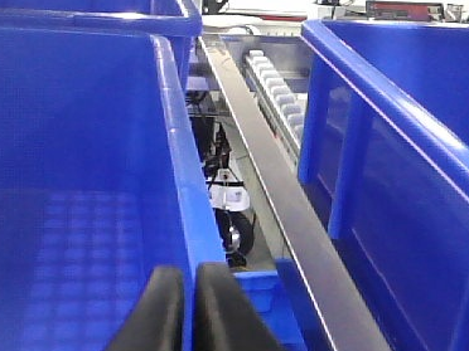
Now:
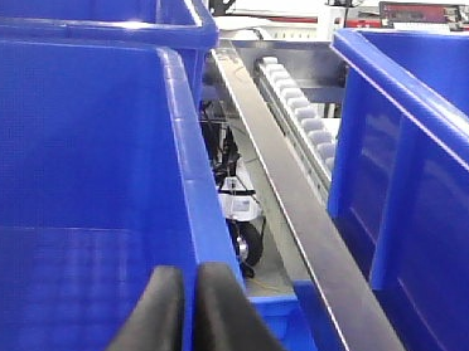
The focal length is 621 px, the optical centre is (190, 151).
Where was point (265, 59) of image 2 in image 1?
[251, 52]
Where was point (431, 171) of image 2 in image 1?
[375, 135]
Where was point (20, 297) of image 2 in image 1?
[32, 244]
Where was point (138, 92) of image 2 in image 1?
[132, 72]
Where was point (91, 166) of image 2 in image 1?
[92, 137]
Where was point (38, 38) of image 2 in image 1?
[47, 26]
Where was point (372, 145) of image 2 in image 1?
[333, 118]
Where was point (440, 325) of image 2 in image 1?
[382, 262]
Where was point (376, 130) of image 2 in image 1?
[335, 105]
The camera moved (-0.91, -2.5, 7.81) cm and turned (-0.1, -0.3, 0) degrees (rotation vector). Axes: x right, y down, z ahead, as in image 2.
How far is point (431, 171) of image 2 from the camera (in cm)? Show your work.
In image 1: (375, 135)
Lens distortion: small
With the camera's turn undone = (375, 135) rotated by (0.1, 0.3, 0) degrees = (379, 134)
Shift in x = 379 - 431 = -52 px
Pixels from centre = 379 - 190 = 189 px
Depth = (focal length * move right - pixels from centre * move ahead) / shift = (621 * (-0.91) - 189 * 7.81) / (-52) = (-565.11 - 1476.09) / (-52) = -2041.2 / (-52) = 39.3 cm
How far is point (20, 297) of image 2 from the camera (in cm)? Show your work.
In image 1: (32, 244)
Lens distortion: small
With the camera's turn undone = (32, 244) rotated by (0.1, 0.3, 0) degrees = (35, 243)
Shift in y = 243 - 297 = -54 px
Pixels from centre = 243 - 151 = 92 px
Depth = (focal length * move down - pixels from centre * move ahead) / shift = (621 * (-2.5) - 92 * 7.81) / (-54) = (-1552.5 - 718.52) / (-54) = -2271.02 / (-54) = 42.1 cm
